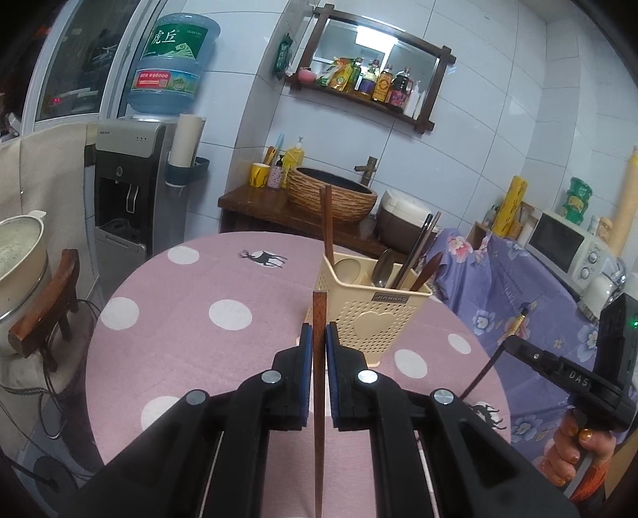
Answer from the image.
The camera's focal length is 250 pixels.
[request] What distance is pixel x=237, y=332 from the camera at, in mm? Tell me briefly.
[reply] The distance from the camera to pixel x=237, y=332 is 343mm.
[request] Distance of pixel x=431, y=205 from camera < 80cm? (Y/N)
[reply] N
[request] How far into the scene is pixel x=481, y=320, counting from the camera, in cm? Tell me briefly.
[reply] The distance between the lens and pixel x=481, y=320 is 93.0cm.
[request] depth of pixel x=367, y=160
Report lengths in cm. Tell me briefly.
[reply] The distance between the lens and pixel x=367, y=160 is 116.0cm.
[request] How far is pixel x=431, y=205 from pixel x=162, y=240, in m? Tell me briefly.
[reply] The estimated distance from pixel x=162, y=240 to pixel x=431, y=205 is 1.335m.
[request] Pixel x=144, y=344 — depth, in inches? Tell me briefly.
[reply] Looking through the camera, pixel x=144, y=344 is about 10.1in away.
